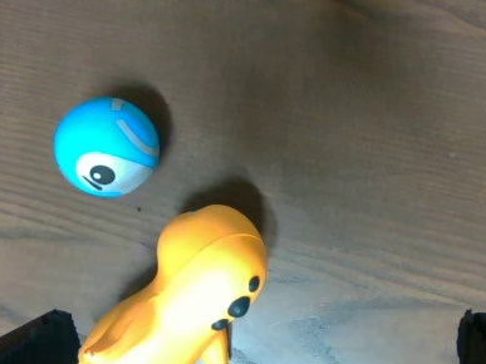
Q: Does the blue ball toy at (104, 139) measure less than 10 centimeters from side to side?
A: Yes
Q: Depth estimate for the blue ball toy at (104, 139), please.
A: Approximately 21.9 centimeters
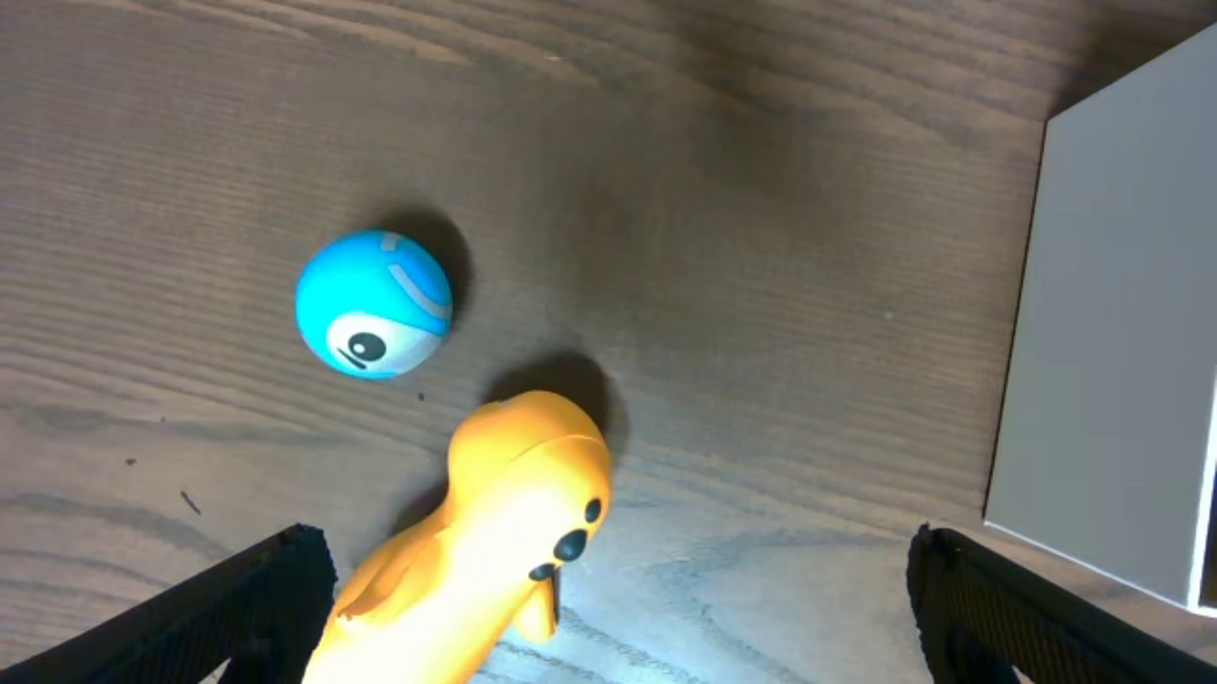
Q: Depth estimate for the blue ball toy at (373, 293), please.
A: Approximately 22.3 centimeters
